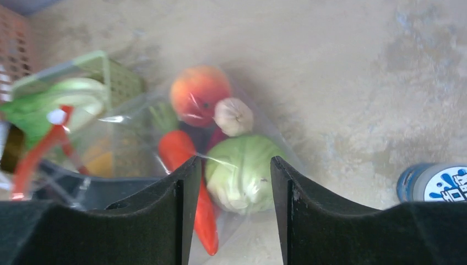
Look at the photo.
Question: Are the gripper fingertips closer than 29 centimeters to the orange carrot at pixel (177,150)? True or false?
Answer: true

